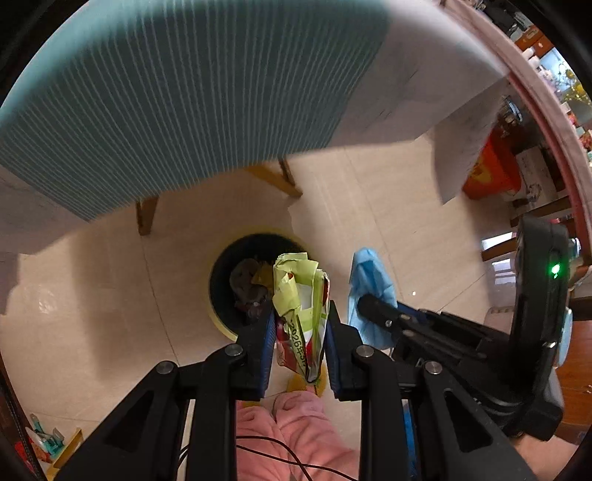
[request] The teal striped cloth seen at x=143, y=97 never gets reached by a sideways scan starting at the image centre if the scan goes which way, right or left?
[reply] right
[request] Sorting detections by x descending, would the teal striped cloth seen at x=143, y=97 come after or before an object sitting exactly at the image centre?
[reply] after
